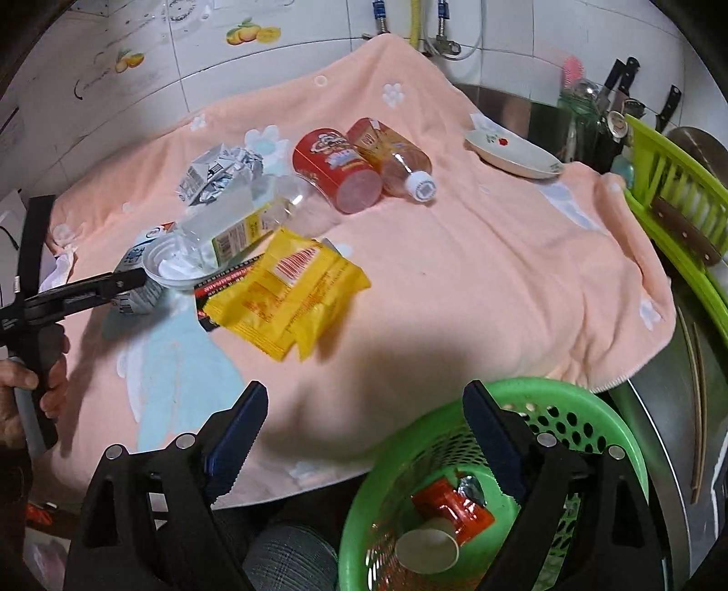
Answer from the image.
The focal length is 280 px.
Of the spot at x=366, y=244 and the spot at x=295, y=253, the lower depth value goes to the spot at x=295, y=253.
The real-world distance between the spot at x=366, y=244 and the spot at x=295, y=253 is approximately 8.8 cm.
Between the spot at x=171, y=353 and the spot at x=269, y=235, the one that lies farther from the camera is the spot at x=269, y=235.
